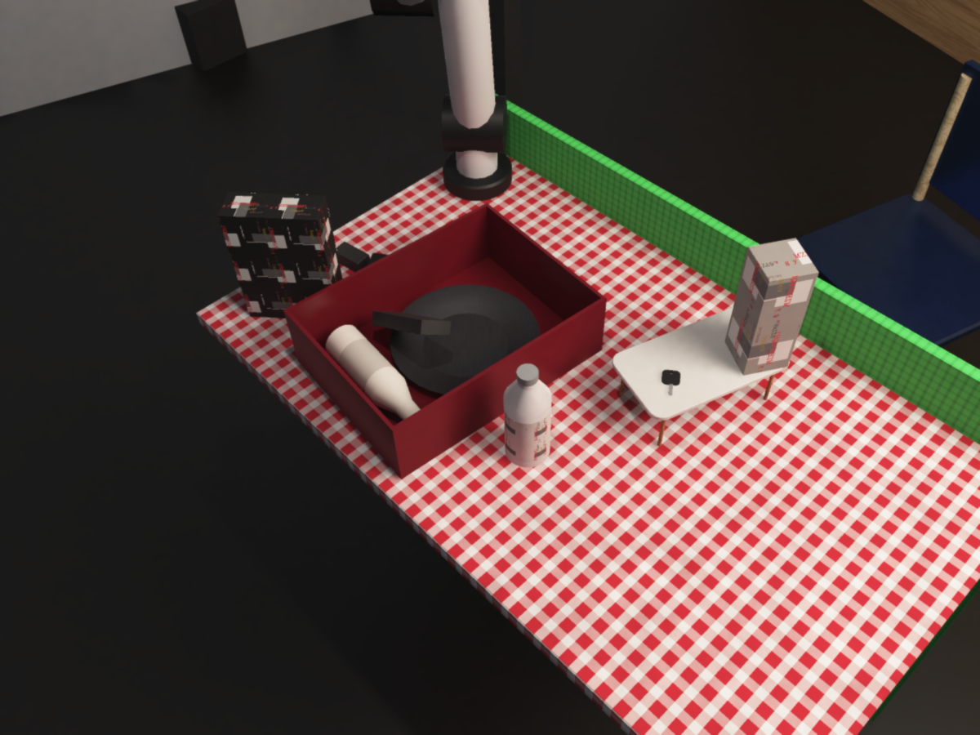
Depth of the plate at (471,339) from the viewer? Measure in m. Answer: 1.53 m
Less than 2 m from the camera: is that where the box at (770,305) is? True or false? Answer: true
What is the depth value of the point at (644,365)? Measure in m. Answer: 1.38 m
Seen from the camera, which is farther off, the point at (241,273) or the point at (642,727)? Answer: the point at (241,273)
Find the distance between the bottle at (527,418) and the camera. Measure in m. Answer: 1.28 m
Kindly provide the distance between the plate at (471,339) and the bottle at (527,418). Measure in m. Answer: 0.29 m
